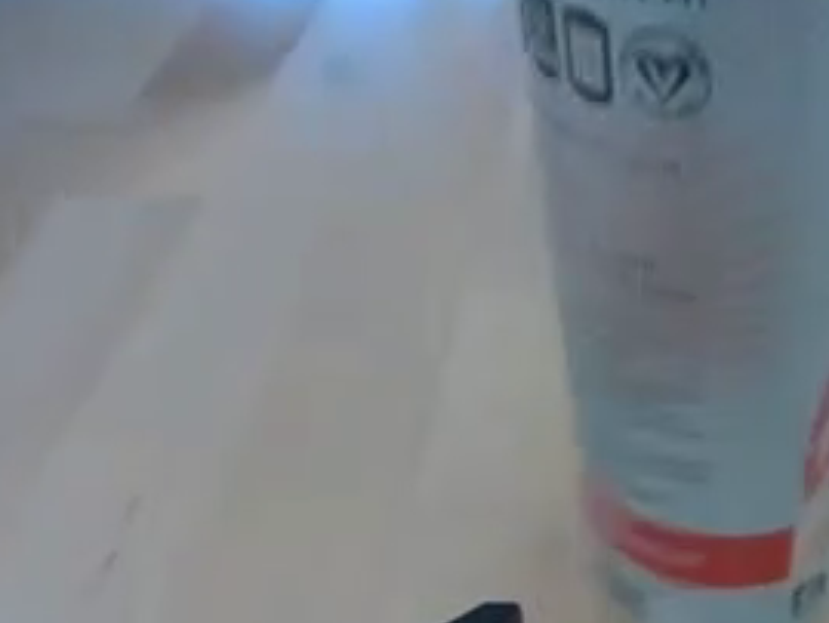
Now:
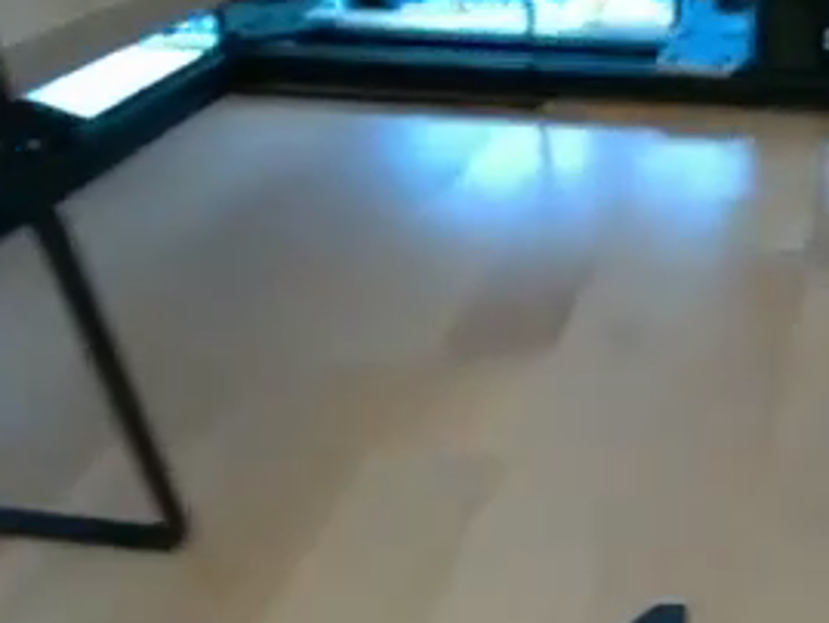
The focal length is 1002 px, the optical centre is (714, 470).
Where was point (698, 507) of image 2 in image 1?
[410, 232]
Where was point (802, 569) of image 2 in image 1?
[514, 283]
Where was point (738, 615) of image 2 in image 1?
[440, 330]
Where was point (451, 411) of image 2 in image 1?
[149, 155]
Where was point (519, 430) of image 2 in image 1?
[223, 169]
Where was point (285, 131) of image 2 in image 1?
out of view
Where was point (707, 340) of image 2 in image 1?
[440, 71]
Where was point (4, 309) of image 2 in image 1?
out of view
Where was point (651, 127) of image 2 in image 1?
out of view
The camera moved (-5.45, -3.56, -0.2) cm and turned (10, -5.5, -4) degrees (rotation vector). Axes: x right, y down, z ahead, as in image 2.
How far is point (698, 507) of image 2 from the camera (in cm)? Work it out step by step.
Match in image 1: (410, 232)
Lens distortion: small
Without the rotation = (410, 232) rotated by (-10, 5.5, 4) degrees = (529, 398)
Parallax in x = 529 - 698 = -169 px
Pixels from centre = 529 - 714 = -185 px
Depth = (focal length * move right - pixels from centre * move ahead) / parallax = (1002 * (-5.45) - (-185) * (-0.2)) / (-169) = (-5460.9 - 37) / (-169) = -5497.9 / (-169) = 32.5 cm
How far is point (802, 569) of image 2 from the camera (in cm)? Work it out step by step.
Match in image 1: (514, 283)
Lens distortion: small
Without the rotation = (514, 283) rotated by (-10, 5.5, 4) degrees = (622, 452)
Parallax in x = 622 - 802 = -180 px
Pixels from centre = 622 - 714 = -92 px
Depth = (focal length * move right - pixels from centre * move ahead) / parallax = (1002 * (-5.45) - (-92) * (-0.2)) / (-180) = (-5460.9 - 18.4) / (-180) = -5479.3 / (-180) = 30.4 cm
